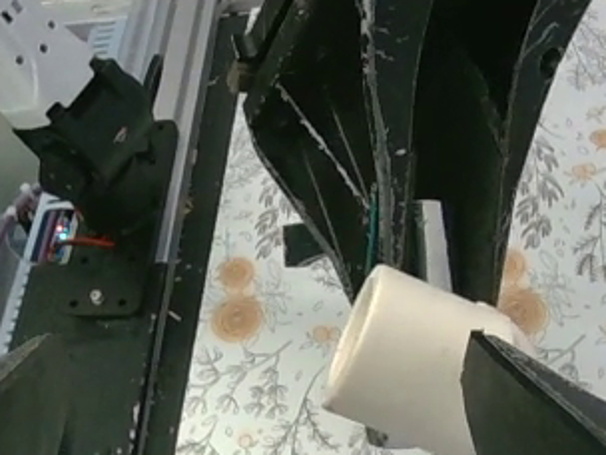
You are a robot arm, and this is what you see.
How far does the point at <230, 386> lie from the point of view of this shot, in centimetres? Just the number. -> 55.0
I'd like the distance from the camera to the point at <341, 196>. (Unit: centimetres) Just the number. -> 22.9
What distance separates the point at <212, 284> from the camera, in centimetres? Just the number. -> 60.4
Where along the depth axis is the point at <479, 218>, counting from the camera, in centimetres? Just the number. -> 22.8
If I'm looking through this camera, how far away is the point at <581, 228>, in centimetres? Just the number. -> 58.5
which of the point at <385, 132> and the point at <102, 244> does the camera see from farther away -> point at <102, 244>
